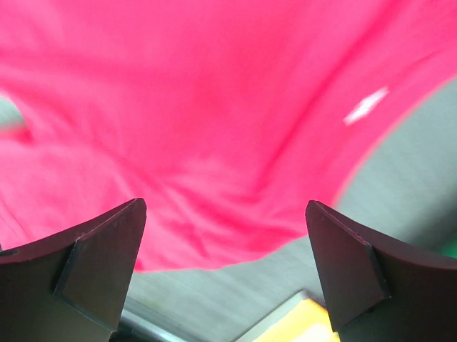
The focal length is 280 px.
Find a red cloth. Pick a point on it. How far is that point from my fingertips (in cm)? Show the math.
Where the fingertips would meet: at (224, 204), depth ≈ 14.9 cm
Red cloth: at (203, 108), depth ≈ 20.9 cm
Forward = object depth - fingertip depth = 20.9 - 14.9 = 6.0 cm
Right of the fingertips ≈ -1.6 cm
Down from the fingertips ≈ -6.4 cm
Total distance = √(forward² + right² + down²) = √(6.0² + (-1.6)² + (-6.4)²) = 8.9 cm
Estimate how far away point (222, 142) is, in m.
0.221
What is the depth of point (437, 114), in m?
0.231
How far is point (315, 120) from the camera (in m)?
0.218
